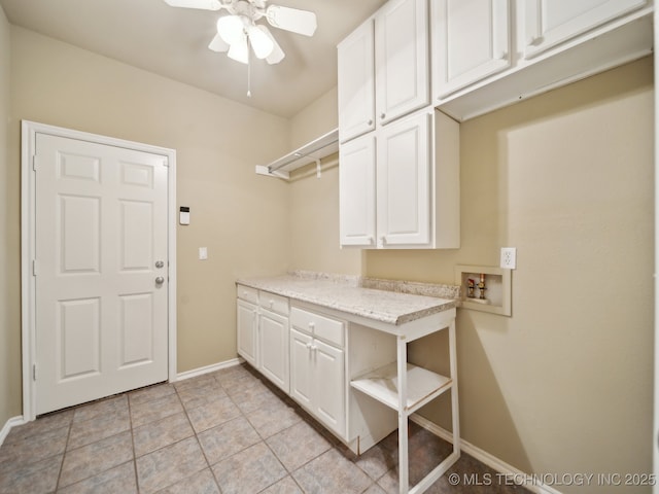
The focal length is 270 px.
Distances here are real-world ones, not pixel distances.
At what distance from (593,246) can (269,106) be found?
2.94m

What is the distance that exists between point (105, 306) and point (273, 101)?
2432 mm

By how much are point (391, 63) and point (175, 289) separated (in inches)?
96.9

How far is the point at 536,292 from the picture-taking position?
1.33 metres

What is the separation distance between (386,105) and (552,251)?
1188 mm

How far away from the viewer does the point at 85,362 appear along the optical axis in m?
2.07

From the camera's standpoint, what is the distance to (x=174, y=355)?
2.43m

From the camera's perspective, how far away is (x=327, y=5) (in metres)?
1.69

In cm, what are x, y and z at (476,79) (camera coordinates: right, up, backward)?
(69, 78, -126)

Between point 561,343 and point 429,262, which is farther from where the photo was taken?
point 429,262

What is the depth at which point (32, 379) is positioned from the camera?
6.18 ft

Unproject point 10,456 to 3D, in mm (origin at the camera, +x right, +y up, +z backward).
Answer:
(-1839, -1209, -1549)

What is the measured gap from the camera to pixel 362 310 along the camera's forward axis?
1.39 metres

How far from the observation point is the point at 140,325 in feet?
7.50

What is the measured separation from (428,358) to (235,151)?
2.62m

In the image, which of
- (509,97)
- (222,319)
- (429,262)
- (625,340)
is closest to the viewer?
(625,340)

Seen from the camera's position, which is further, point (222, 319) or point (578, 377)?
point (222, 319)

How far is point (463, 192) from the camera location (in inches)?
63.4

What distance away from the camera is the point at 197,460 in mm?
1521

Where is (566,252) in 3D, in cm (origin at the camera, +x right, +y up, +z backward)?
(110, -3, -124)

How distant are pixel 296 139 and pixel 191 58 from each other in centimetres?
124

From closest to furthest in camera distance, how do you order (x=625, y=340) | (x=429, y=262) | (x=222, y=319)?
1. (x=625, y=340)
2. (x=429, y=262)
3. (x=222, y=319)

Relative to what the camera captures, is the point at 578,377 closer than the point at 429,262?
Yes
